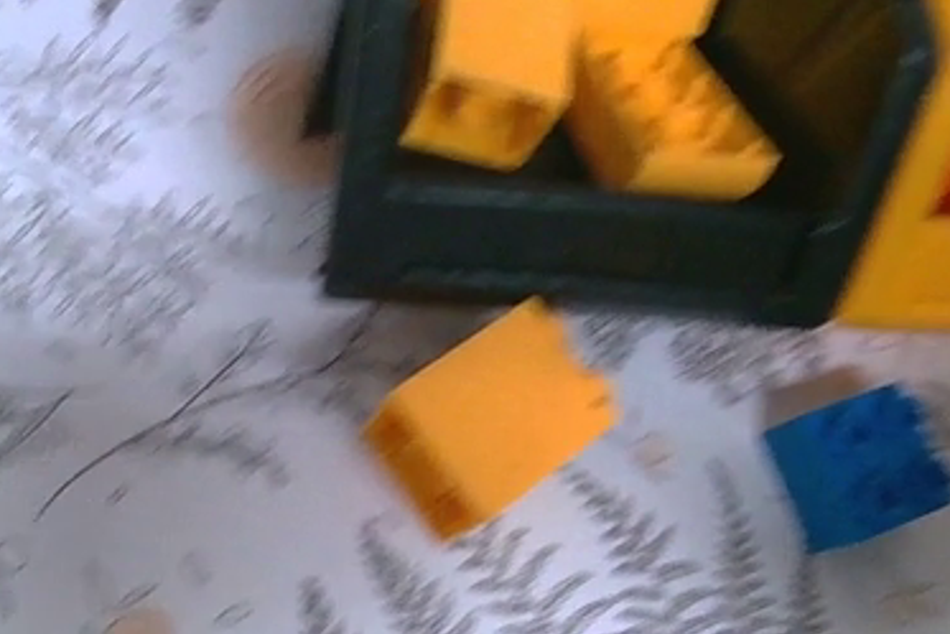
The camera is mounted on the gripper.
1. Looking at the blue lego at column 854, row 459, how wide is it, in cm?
Close to 3.5cm.
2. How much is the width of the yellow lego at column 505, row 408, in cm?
3.0cm or so.
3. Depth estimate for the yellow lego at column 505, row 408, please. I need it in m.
I'd estimate 0.200m.
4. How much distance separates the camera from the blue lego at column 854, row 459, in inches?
9.0in or so.
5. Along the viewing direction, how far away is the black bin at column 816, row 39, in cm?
It's roughly 22.5cm from the lens.
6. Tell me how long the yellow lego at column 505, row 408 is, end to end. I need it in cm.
Maybe 4.5cm.
